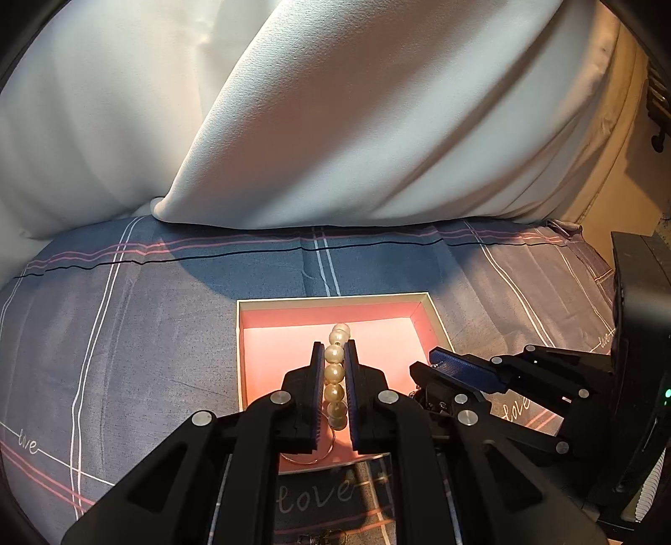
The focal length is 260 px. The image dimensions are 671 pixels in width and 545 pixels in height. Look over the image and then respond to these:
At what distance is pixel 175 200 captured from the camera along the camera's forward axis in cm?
19.2

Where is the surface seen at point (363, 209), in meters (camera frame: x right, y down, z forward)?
(0.031, -0.079, 0.271)

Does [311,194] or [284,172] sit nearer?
[284,172]

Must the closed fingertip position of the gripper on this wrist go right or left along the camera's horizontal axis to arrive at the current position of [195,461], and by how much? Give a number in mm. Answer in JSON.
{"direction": "left", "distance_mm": 35}

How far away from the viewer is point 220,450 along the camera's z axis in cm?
6.1

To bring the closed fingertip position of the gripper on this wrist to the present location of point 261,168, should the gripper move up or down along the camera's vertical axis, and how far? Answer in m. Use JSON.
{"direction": "up", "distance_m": 0.125}

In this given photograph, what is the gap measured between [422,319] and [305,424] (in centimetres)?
23.4

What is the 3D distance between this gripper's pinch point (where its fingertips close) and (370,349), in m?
0.145

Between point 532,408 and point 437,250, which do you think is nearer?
point 532,408

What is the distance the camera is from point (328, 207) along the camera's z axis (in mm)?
263

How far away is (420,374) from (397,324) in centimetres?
14.6

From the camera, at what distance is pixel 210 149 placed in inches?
5.32

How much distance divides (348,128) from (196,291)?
23.7 centimetres

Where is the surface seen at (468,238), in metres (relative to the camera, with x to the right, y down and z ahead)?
(0.247, -0.081, 0.426)

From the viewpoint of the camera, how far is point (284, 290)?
11.56 inches

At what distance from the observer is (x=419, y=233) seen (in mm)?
405

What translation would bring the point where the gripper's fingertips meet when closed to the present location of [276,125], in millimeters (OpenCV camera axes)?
(-36, -134, 8)

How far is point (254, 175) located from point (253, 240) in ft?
0.502

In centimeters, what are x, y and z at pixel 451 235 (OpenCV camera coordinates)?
(20.9, -8.3, 42.3)

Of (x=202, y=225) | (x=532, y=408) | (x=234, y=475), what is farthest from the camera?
(x=202, y=225)

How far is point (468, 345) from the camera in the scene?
0.280 meters

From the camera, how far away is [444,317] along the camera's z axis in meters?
0.304

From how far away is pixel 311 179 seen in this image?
0.735 feet

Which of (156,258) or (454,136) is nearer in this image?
(454,136)

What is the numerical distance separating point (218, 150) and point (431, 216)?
0.997 feet

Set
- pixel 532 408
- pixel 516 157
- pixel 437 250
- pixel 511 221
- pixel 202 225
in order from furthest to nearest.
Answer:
1. pixel 511 221
2. pixel 437 250
3. pixel 202 225
4. pixel 516 157
5. pixel 532 408

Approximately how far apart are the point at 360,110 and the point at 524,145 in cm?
24.6
